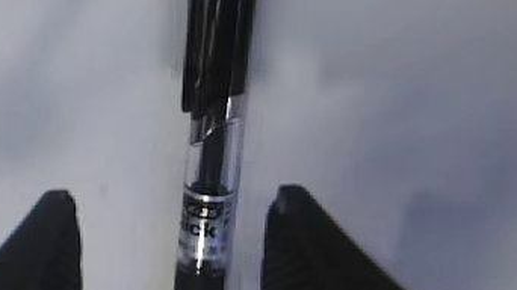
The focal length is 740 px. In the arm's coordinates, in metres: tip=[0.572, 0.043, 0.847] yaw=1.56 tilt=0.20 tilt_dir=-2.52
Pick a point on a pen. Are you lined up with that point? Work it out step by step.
Pen: at (216, 175)
Going straight down, the gripper lands at: (187, 113)
Error right in the image ≈ 0.006 m
Error up in the image ≈ -0.014 m
Image right, in the arm's axes = (cos(yaw), sin(yaw)) = (cos(1.56), sin(1.56)) = (0.011, 1.000)
Image up, in the arm's axes = (-sin(yaw), cos(yaw)) = (-1.000, 0.011)
Move = error right × image right + error up × image up = 0.006 × (0.011, 1.000) + (-0.014) × (-1.000, 0.011) = (0.014, 0.006) m
New position = tip + move = (0.572, 0.043) + (0.014, 0.006) = (0.586, 0.049) m
Length of the move = √(0.014² + 0.006²) = 0.015 m
Lined up (within 0.02 m)? 0.015 < 0.02, so yes
